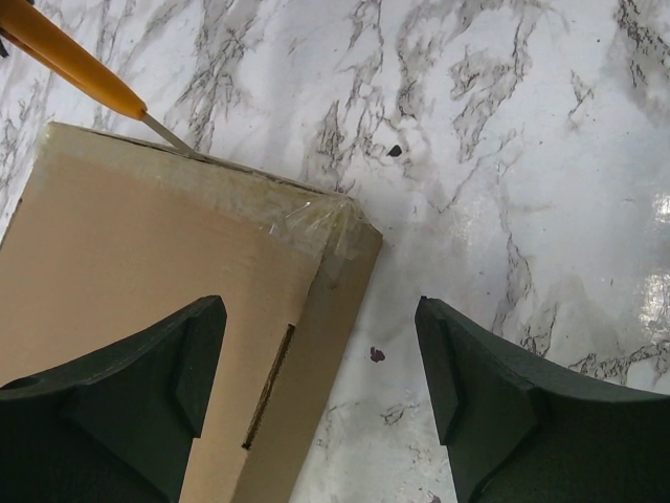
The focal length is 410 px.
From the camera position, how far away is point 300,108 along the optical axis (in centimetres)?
29.3

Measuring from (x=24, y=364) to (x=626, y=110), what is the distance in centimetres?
38.1

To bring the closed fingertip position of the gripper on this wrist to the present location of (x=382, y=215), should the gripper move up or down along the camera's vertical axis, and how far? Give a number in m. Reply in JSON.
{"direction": "up", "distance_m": 0.044}

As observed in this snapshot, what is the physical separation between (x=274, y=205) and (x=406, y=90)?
0.12m

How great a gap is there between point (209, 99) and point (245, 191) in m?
0.16

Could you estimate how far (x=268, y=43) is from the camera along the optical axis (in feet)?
1.05

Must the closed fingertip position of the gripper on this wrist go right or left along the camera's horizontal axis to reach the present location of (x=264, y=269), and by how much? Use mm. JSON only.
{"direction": "left", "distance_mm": 29}

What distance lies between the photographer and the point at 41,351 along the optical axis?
0.26m

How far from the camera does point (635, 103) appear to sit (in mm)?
206

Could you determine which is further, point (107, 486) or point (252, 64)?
point (252, 64)

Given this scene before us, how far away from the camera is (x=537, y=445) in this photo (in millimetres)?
63

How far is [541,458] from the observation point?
63 mm

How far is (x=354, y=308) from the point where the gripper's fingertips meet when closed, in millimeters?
86

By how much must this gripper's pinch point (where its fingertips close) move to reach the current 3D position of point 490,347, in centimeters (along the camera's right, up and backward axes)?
(4.2, -0.2, 5.4)

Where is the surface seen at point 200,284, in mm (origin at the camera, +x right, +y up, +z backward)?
(-72, -15, -213)

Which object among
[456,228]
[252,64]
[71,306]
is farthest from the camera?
[252,64]

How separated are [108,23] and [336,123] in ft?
1.04

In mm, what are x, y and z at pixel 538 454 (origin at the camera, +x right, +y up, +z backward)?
(31, -31, -64)

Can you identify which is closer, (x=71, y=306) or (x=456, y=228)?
(x=456, y=228)

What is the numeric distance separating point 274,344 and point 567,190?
0.17 metres

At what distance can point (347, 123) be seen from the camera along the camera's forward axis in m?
0.27

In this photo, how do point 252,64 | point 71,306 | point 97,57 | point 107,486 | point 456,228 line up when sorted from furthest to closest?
point 97,57, point 252,64, point 71,306, point 456,228, point 107,486

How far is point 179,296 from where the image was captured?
8.55 inches

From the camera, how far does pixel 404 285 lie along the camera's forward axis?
0.23 m

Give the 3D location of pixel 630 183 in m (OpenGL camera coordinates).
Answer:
(0.144, 0.036, -0.200)

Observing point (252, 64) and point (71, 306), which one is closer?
point (71, 306)

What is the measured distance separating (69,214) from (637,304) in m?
0.33
